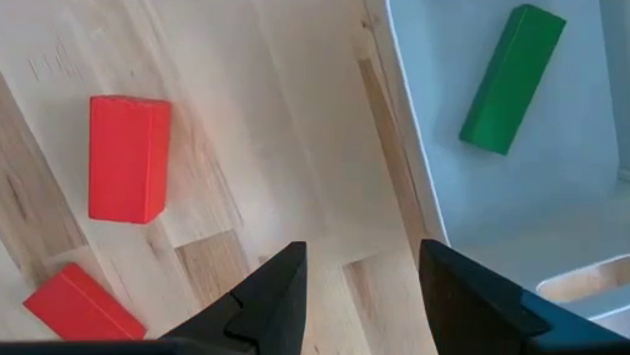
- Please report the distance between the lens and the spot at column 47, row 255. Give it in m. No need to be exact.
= 0.24
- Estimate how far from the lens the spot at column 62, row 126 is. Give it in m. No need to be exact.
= 0.22
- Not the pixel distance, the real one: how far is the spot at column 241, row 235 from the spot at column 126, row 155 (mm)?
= 78
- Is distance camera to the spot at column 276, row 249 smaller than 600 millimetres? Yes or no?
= Yes
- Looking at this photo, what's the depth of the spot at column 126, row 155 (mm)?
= 196
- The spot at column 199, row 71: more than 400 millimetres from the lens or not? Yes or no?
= No
